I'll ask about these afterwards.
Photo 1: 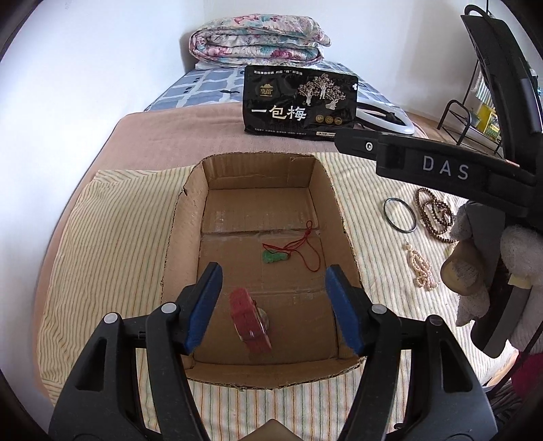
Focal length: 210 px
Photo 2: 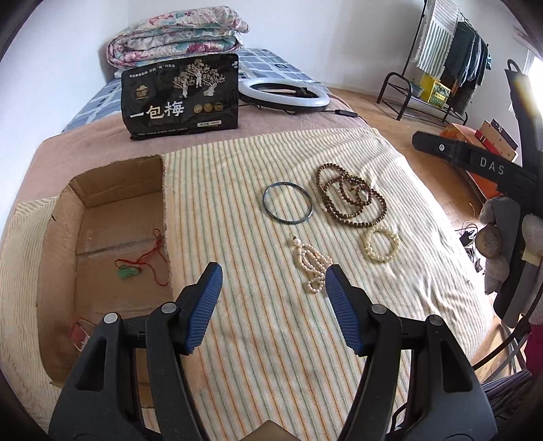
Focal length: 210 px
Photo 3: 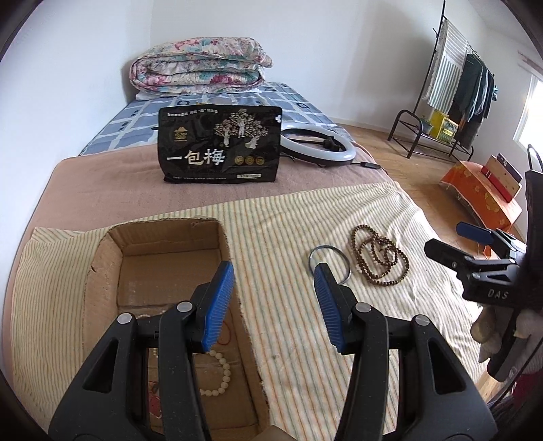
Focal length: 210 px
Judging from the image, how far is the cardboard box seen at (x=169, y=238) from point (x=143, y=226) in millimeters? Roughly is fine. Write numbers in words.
forty millimetres
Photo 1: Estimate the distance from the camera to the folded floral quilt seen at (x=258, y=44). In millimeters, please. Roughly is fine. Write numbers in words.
eight hundred thirty-five millimetres
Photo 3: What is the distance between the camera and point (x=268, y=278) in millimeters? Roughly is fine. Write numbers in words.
two hundred seventy-five millimetres
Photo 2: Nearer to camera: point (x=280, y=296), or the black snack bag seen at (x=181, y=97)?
point (x=280, y=296)
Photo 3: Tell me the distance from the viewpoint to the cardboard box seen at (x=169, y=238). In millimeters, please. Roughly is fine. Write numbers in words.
two hundred fifty-six millimetres
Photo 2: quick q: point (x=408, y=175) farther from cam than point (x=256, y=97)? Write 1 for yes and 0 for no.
0
